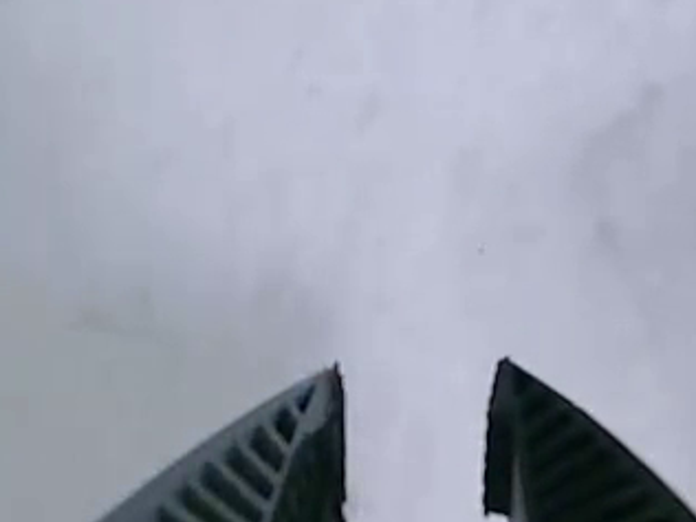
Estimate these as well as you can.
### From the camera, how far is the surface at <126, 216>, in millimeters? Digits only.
189

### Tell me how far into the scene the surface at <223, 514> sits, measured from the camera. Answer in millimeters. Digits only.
104

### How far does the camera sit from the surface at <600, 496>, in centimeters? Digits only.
10.6

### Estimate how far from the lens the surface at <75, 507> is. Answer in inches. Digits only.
7.0

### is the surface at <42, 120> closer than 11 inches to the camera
yes

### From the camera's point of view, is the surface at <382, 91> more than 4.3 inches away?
yes

